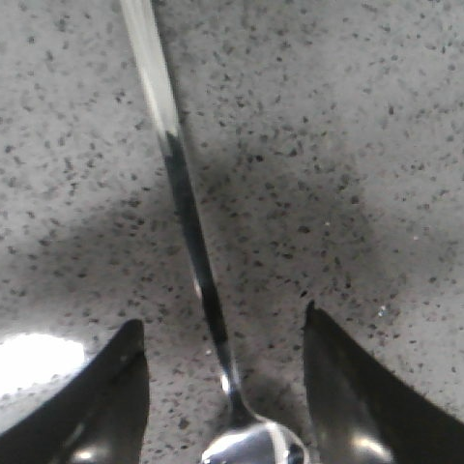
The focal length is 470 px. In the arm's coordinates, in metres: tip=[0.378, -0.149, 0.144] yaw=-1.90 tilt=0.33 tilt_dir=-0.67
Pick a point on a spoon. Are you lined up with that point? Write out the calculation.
Spoon: at (253, 439)
Spot straight below the gripper: (215, 317)
Gap right in the image ≈ 0.012 m
Gap up in the image ≈ -0.040 m
Image right, in the arm's axes = (cos(yaw), sin(yaw)) = (cos(-1.90), sin(-1.90)) = (-0.323, -0.946)
Image up, in the arm's axes = (-sin(yaw), cos(yaw)) = (0.946, -0.323)
Move = gap right × image right + gap up × image up = 0.012 × (-0.323, -0.946) + (-0.040) × (0.946, -0.323) = (-0.042, 0.002) m
Goal = tip + move = (0.378, -0.149) + (-0.042, 0.002) = (0.336, -0.147) m
Length of the move = √((-0.042)² + 0.002²) = 0.042 m
Lined up (within 0.02 m)? 0.042 ≥ 0.02, so no
